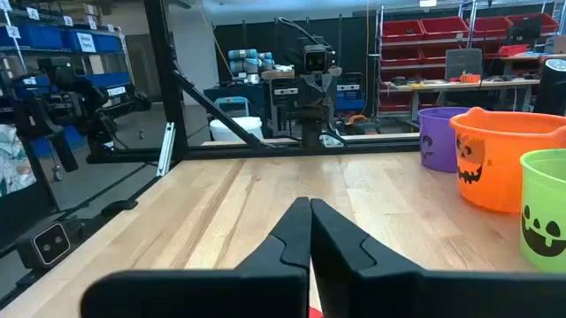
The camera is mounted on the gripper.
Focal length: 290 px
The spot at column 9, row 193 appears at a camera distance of 2.01 m.
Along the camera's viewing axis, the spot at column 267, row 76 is 2.71 m out.
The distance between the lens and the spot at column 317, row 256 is 0.09 m.
